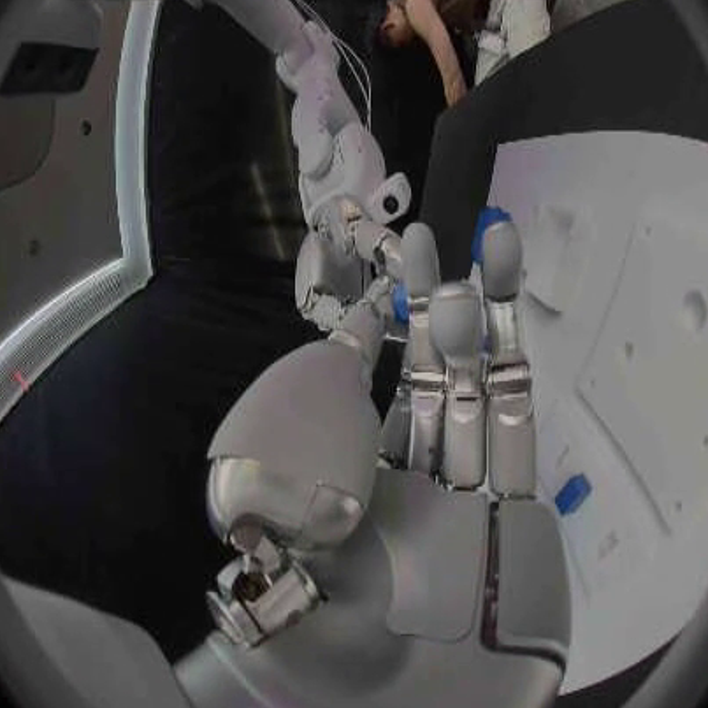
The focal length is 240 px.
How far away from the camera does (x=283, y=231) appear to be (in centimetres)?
124.6

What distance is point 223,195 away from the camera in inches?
46.99

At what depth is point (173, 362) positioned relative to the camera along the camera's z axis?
119.4 centimetres

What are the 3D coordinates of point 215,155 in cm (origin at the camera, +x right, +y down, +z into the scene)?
(-83.1, -91.6, 105.4)

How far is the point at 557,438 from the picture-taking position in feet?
0.460

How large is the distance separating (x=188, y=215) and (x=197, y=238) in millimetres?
151

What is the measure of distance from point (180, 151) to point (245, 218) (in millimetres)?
645

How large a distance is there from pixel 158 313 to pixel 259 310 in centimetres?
86.7

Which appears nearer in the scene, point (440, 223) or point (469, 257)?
point (469, 257)

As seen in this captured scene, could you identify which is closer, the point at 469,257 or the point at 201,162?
the point at 469,257

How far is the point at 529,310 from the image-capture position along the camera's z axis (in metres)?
0.191

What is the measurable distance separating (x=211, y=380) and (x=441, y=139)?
4.322 ft

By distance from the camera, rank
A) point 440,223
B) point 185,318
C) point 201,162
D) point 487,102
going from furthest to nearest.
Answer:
point 185,318 → point 201,162 → point 440,223 → point 487,102

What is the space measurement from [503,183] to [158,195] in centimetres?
215.1

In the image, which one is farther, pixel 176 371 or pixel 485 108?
pixel 176 371

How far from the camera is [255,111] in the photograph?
88.6 cm

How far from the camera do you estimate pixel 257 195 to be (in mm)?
1154

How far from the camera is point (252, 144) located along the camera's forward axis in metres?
0.992

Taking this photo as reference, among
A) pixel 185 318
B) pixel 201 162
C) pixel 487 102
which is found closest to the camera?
pixel 487 102

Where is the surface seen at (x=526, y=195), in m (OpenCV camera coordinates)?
(0.184, -0.132, 0.187)

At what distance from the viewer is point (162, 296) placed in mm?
1560

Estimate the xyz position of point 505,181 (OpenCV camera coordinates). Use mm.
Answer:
(187, -168, 224)

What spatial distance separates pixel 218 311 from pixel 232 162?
0.785 m
